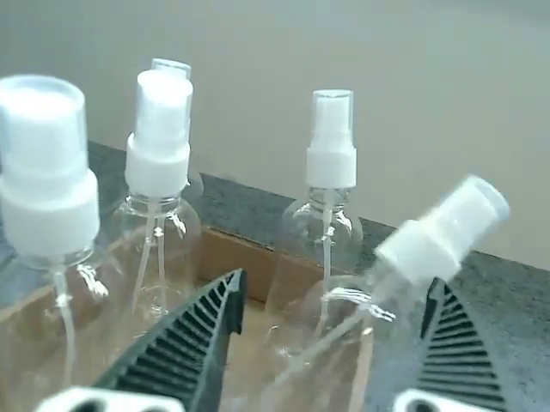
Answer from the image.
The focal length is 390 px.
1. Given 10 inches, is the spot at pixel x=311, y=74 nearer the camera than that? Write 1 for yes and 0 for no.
0
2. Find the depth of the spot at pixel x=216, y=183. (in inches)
16.1
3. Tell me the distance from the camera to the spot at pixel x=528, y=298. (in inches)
12.5
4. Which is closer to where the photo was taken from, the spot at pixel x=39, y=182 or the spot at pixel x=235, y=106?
spot at pixel x=39, y=182
